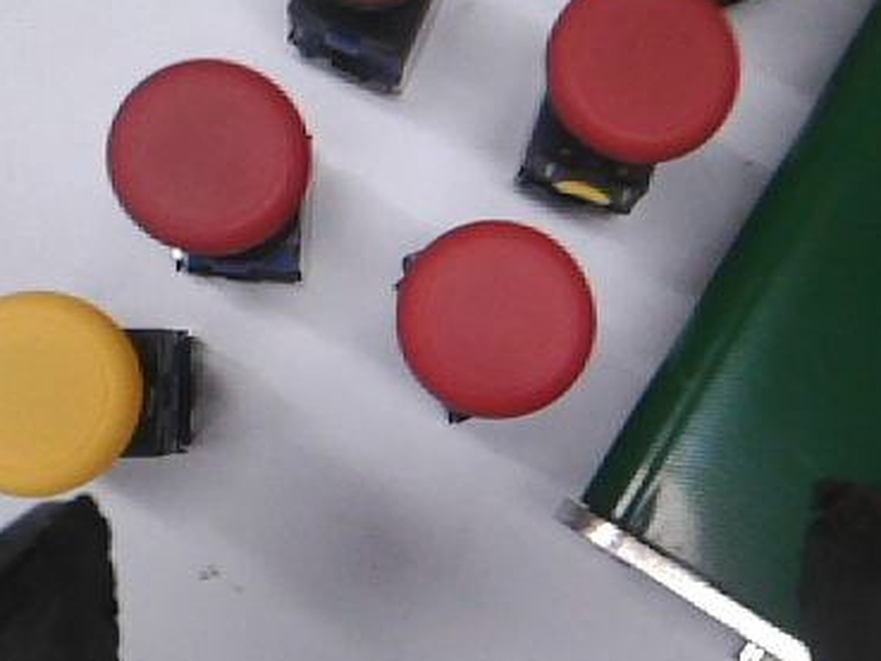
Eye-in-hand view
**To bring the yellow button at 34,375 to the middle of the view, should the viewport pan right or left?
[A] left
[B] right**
[A]

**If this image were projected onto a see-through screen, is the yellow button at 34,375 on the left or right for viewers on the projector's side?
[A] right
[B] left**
[B]

